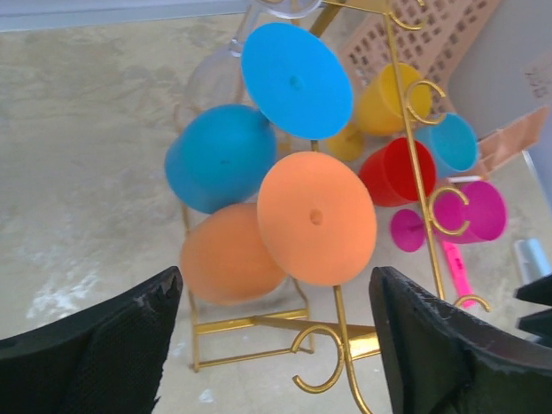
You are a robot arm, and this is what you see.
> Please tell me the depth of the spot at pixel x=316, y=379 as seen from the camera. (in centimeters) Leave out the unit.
53.3
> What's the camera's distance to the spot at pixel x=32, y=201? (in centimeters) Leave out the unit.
47.4
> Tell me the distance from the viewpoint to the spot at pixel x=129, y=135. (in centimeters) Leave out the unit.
52.8
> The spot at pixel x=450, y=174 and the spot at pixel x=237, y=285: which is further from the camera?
spot at pixel x=450, y=174
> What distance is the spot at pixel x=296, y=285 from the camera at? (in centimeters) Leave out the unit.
55.2
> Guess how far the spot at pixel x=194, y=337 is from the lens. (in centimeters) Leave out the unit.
49.1
